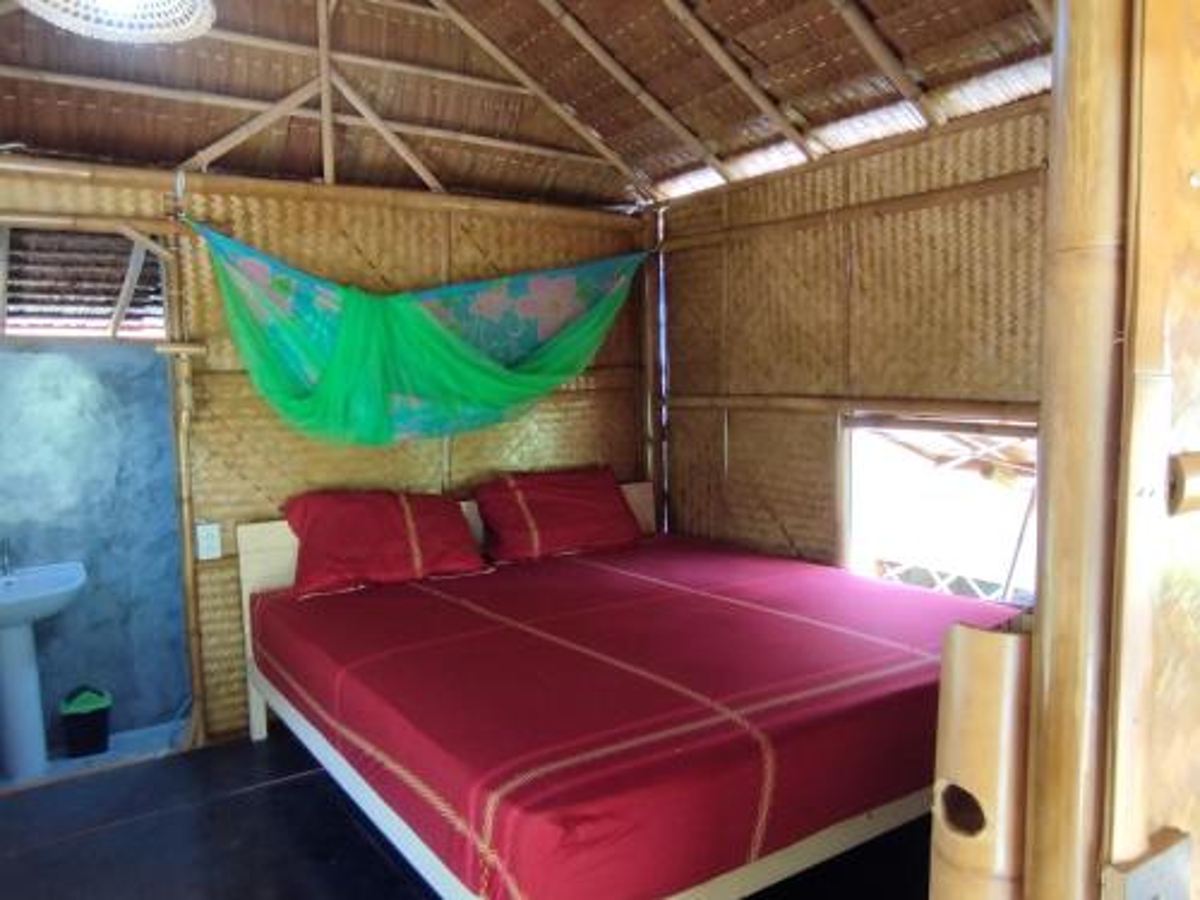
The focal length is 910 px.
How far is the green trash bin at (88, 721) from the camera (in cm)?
369.9
